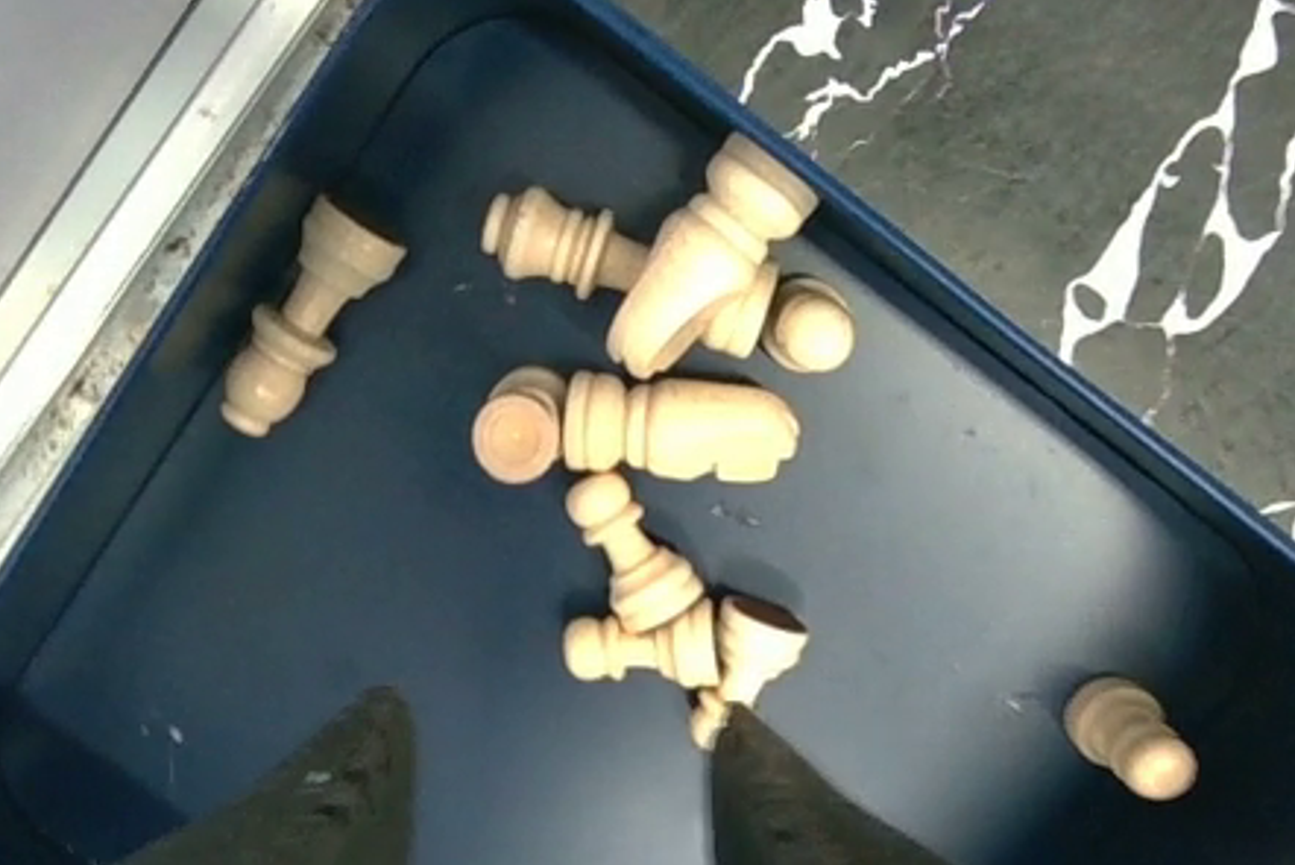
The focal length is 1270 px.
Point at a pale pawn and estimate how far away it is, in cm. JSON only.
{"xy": [654, 590], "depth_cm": 21.9}
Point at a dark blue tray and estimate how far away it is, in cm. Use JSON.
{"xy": [997, 546], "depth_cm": 22.7}
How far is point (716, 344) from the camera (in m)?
0.210
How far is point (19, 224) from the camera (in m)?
0.249
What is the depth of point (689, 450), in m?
0.210
